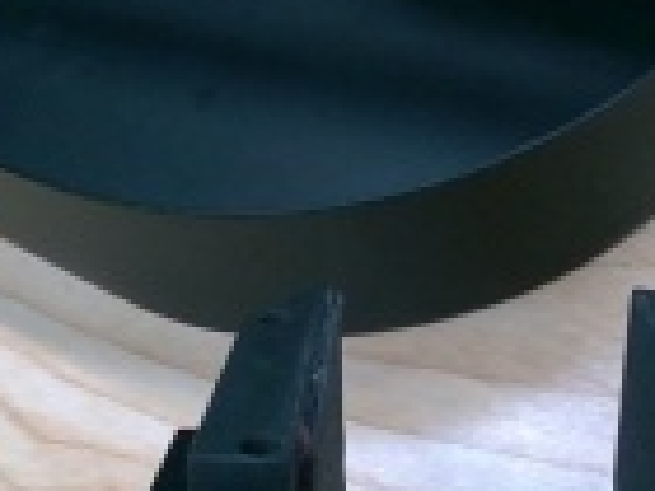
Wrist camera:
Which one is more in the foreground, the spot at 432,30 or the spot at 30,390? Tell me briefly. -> Pretty sure it's the spot at 30,390.
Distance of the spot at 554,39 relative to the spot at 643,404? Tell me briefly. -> About 4.2 inches apart.
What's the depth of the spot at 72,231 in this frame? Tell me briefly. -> That's 6.3 inches.
